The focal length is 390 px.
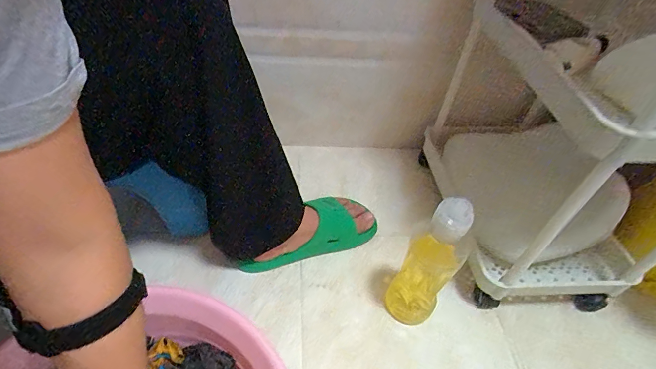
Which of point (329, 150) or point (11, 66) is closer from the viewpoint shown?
point (11, 66)

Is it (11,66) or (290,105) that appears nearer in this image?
(11,66)

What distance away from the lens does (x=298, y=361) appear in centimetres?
52.8

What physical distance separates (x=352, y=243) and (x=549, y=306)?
1.025ft

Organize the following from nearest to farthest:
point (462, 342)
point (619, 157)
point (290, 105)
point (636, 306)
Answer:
point (619, 157) < point (462, 342) < point (636, 306) < point (290, 105)

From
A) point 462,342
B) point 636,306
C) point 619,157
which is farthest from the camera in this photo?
point 636,306

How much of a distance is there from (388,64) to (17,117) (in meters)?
0.57

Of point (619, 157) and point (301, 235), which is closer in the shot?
point (619, 157)

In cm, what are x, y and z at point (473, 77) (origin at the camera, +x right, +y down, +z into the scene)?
(22.1, -16.5, 61.3)

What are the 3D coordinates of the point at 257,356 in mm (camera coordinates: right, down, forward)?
(-77, 186, 409)

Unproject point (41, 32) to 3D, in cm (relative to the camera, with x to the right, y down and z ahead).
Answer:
(-15.3, -8.1, 19.6)

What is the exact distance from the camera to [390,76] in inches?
27.34

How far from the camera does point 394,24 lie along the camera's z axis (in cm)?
61.2

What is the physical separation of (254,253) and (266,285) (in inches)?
2.16

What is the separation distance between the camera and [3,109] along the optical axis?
0.622 feet

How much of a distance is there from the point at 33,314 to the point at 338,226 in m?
0.45

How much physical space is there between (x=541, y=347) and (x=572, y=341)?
0.05 metres

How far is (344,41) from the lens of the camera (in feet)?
2.24

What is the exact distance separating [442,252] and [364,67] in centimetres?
37.0

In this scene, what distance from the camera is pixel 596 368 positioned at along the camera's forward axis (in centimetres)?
55.0

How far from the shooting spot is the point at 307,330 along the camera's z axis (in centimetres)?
55.4

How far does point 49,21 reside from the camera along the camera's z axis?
20.2cm

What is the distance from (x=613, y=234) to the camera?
63.0cm
